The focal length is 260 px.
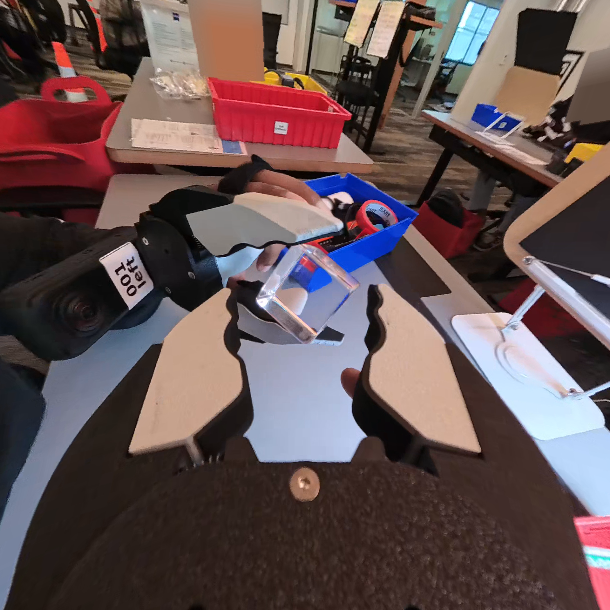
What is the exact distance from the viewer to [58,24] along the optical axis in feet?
8.79

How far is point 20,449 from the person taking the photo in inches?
10.16

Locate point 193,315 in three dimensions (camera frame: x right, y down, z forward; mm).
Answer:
(-45, 4, 104)

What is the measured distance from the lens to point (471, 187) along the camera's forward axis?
309.5 centimetres

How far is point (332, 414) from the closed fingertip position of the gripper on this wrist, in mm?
256

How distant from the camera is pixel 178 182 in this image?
66.7cm

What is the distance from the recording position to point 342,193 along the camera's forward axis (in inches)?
23.53

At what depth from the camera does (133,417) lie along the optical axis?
0.07 metres

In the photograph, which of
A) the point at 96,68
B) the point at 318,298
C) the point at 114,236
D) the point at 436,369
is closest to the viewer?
the point at 436,369

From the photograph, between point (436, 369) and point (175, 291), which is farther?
point (175, 291)

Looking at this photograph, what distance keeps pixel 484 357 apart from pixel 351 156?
73.3 cm

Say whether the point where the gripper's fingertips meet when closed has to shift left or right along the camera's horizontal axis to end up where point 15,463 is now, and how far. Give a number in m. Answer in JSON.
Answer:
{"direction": "left", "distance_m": 0.284}

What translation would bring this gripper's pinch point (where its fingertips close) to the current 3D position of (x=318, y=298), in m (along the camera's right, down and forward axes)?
(0.008, 0.005, -0.007)

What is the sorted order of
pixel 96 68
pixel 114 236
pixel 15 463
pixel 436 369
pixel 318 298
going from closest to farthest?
pixel 436 369 < pixel 318 298 < pixel 114 236 < pixel 15 463 < pixel 96 68

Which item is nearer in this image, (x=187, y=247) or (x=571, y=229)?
(x=187, y=247)

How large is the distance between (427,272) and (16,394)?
69.1 cm

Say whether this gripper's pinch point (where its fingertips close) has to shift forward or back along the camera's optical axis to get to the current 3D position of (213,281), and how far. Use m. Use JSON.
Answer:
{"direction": "forward", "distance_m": 0.041}

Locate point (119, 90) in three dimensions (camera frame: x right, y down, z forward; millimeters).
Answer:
(-2347, -2709, 3235)

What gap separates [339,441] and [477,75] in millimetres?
5590

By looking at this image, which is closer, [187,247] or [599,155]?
[187,247]

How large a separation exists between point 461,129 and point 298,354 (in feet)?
6.73

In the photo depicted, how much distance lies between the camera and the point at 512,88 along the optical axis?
5.094ft

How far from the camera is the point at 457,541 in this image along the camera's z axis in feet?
0.14

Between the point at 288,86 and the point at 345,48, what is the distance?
583.1 cm

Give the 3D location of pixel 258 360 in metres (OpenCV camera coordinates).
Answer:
(-0.069, 0.082, 0.377)

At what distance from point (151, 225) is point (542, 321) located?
1.89m

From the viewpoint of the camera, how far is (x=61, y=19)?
2.67m
